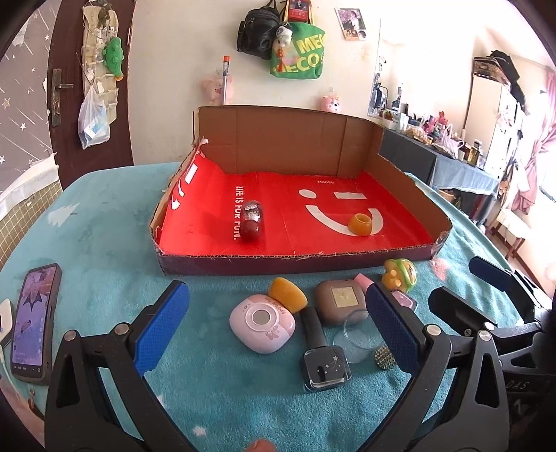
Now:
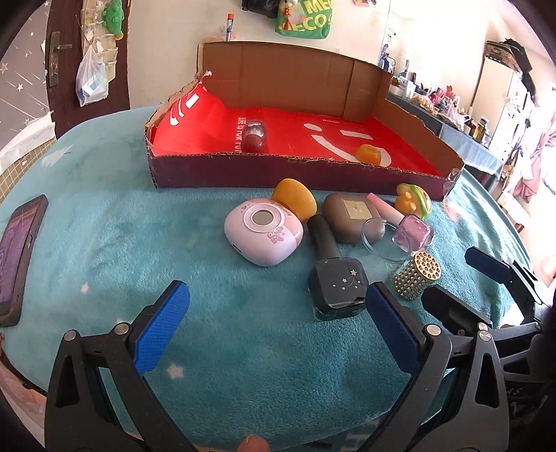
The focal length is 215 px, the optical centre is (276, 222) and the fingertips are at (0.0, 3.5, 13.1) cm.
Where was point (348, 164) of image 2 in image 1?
[337, 256]
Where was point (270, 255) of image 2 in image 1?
[268, 346]
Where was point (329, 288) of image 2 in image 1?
[314, 373]
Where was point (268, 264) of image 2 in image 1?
[267, 352]
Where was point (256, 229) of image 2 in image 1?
[256, 328]
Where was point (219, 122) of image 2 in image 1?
[217, 195]
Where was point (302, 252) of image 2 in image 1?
[295, 339]
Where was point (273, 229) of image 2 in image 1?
[270, 328]
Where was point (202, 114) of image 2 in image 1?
[201, 189]
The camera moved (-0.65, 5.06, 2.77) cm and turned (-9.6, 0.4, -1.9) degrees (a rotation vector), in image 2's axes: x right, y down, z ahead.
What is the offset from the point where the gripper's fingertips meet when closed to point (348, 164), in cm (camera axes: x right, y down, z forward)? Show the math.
Same point in image 1: (337, 256)
Lens distortion: too large to triangulate
Depth ≈ 17.5 cm
Right of the camera ≈ 6.3 cm
Down from the camera ≈ -5.0 cm
From the fingertips = (right, down, depth) − fingertips = (6.3, -5.0, 17.5) − (0.0, 3.5, 13.1) = (6.3, -8.5, 4.4) cm
Is that point where the fingertips would close? no
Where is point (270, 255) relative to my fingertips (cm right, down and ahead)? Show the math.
Same point in image 1: (268, 346)
Lens distortion: too large to triangulate
Depth ≈ 12.9 cm
Right of the camera = (x − centre x) × depth / focal length = (270 − 276) × 12.9 / 215 = -0.4 cm
Down from the camera = (y − centre y) × depth / focal length = (255 − 222) × 12.9 / 215 = 2.0 cm
From the fingertips = (right, down, depth) − fingertips = (-0.4, 2.0, 12.9) − (0.0, 3.5, 13.1) = (-0.4, -1.5, -0.2) cm
Is that point where the fingertips would close? maybe
